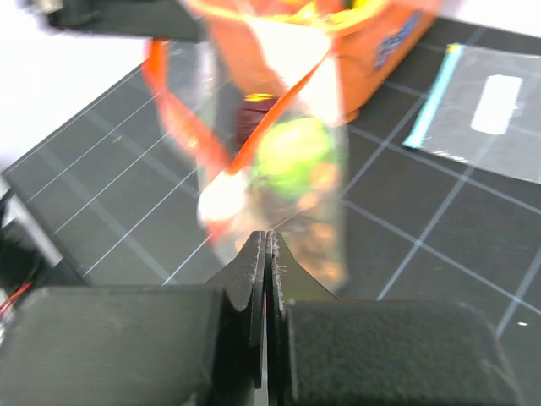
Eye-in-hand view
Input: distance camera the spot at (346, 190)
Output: Approximately 42.9 centimeters.
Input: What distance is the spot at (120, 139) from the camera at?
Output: Somewhere near 57.6 centimeters.
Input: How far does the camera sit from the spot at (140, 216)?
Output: Its depth is about 47.6 centimeters.
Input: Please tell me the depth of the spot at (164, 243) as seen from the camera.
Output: I'd say 44.4 centimeters.
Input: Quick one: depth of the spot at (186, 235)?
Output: Looks like 44.3 centimeters.
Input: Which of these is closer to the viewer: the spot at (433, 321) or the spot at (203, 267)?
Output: The closer one is the spot at (433, 321).
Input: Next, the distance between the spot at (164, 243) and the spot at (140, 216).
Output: I get 6.5 centimeters.
